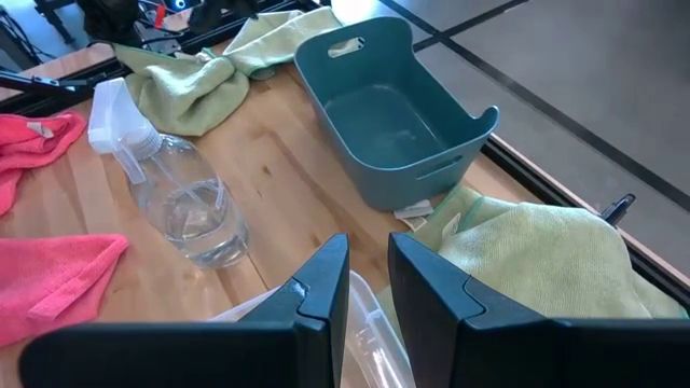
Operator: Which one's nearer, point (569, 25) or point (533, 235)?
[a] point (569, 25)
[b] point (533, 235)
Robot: [b]
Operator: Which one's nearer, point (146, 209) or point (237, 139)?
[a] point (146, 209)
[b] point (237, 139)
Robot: [a]
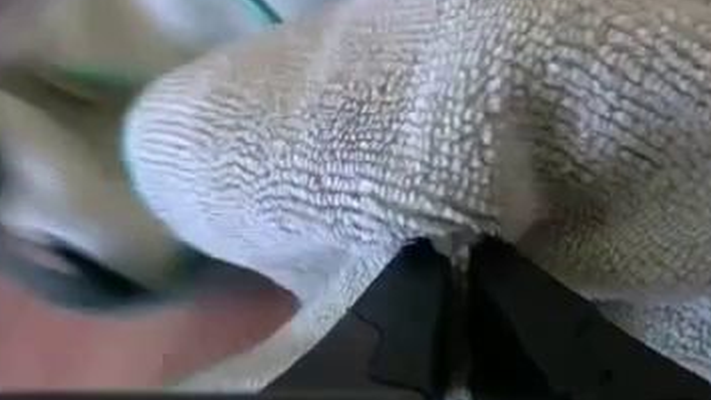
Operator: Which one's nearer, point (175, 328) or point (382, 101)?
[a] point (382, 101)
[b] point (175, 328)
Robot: [a]
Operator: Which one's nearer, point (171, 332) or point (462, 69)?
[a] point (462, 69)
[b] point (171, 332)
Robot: [a]
